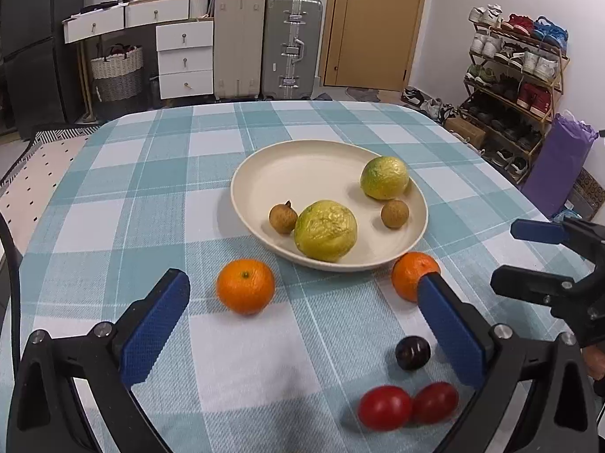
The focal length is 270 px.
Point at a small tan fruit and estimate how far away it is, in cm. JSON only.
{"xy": [282, 217], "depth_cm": 27.8}
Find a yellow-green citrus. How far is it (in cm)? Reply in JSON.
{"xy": [326, 228], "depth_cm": 23.7}
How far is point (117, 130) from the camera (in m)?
0.459
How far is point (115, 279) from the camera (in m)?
0.218
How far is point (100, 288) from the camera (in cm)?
20.4
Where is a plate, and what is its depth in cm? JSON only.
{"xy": [306, 172], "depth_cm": 38.8}
